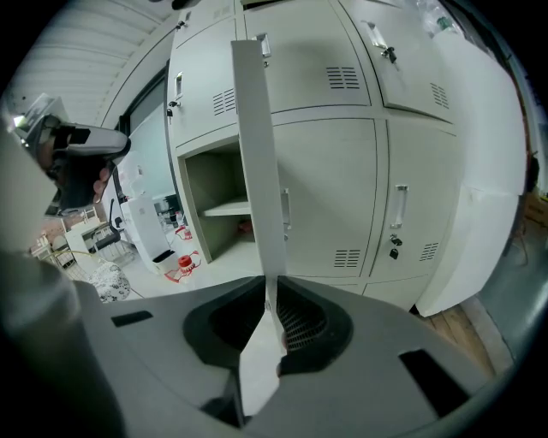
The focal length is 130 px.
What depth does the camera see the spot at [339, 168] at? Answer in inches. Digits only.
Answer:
10.0
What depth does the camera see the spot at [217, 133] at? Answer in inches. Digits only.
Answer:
11.5
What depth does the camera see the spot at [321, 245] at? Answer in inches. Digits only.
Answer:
12.8
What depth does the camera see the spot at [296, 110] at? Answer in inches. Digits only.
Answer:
9.2
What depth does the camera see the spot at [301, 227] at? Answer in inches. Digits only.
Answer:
12.7
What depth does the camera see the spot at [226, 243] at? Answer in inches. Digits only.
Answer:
24.7
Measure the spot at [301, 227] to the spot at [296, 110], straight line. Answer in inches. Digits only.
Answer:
10.8
